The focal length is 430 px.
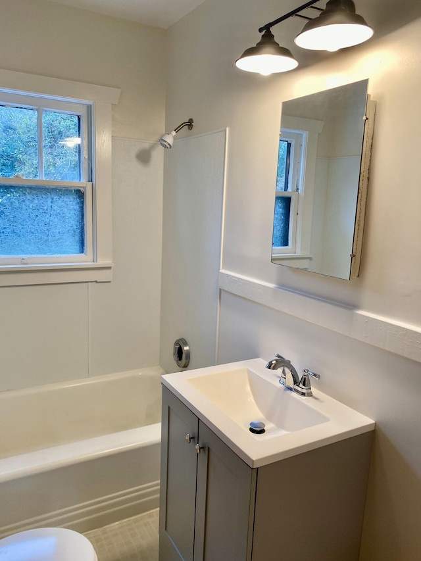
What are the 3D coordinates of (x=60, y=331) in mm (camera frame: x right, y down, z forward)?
(-888, 301, 2572)

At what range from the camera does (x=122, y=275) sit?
2.71 meters

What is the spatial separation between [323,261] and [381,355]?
36cm

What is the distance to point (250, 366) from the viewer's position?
1.77 metres

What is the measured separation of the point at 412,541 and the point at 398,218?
3.08 feet

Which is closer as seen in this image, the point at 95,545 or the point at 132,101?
the point at 95,545

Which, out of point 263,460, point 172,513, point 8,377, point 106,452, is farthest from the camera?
point 8,377

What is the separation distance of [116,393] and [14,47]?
2.00 m

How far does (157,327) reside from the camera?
114 inches

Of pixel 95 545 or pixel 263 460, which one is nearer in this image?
pixel 263 460

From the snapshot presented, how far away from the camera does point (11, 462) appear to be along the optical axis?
1.82 m

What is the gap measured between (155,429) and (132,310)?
2.86ft

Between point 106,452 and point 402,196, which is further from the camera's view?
point 106,452

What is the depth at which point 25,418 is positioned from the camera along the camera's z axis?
2.45 meters

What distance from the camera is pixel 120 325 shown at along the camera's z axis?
2.76 m

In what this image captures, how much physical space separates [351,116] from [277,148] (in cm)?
42

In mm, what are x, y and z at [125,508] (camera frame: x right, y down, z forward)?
(-404, 1089, 2074)

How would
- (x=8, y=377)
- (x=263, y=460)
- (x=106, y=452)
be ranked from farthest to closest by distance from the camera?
(x=8, y=377), (x=106, y=452), (x=263, y=460)

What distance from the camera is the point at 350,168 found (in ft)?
4.42

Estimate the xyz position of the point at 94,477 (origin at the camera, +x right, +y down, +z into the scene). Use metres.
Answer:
(-0.53, 0.89, 1.96)

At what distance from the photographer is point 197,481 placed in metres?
1.46

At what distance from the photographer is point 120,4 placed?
2238 mm

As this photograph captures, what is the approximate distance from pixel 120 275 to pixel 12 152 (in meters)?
0.91
